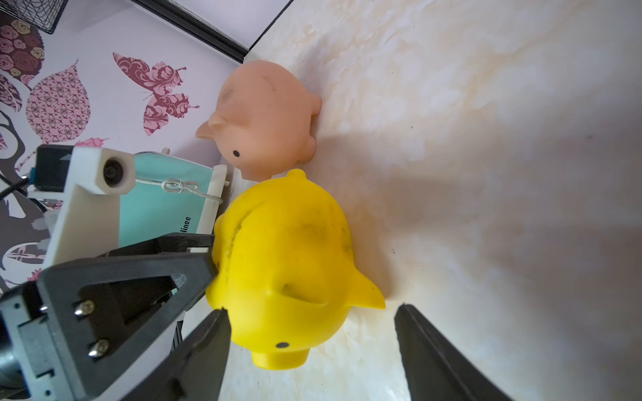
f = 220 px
Find the distance between the peach piggy bank near (268,114) and point (94,333). Measure in centimeters.
Straight-line distance, the peach piggy bank near (268,114) to point (94,333): 19 centimetres.
Which of the peach piggy bank near (268,114) and point (165,195) is at the greater distance from the camera?
Out of the peach piggy bank near (268,114) and point (165,195), the one further from the camera is point (165,195).
Which is the far one, point (94,91) or point (312,20)?
Of point (94,91) and point (312,20), the one farther from the camera is point (94,91).
How far off is point (211,78) from whoever took this picture in centimeters?
From where the picture was taken, point (211,78) is about 62 centimetres away.
hey which is further back, point (142,87) or point (251,276)
Of point (142,87) and point (251,276), the one sitting further away is point (142,87).
How far do you reckon point (142,87) is from point (251,276) in centimeters?
The actual distance between point (142,87) and point (251,276) is close to 63 centimetres.
